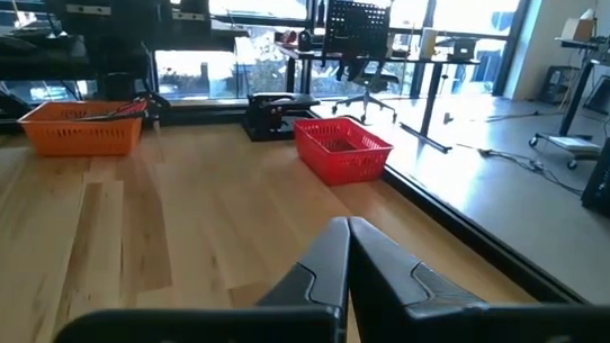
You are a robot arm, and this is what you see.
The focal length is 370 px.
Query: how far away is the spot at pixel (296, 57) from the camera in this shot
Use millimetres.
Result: 2440 mm.
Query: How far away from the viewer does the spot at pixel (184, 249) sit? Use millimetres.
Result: 378 mm.
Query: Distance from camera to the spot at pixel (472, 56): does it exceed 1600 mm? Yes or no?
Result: Yes.
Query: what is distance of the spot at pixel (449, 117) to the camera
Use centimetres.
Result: 392.6 cm.
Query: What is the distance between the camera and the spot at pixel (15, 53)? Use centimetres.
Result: 89.4 cm.
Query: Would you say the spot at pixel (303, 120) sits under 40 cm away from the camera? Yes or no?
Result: No.
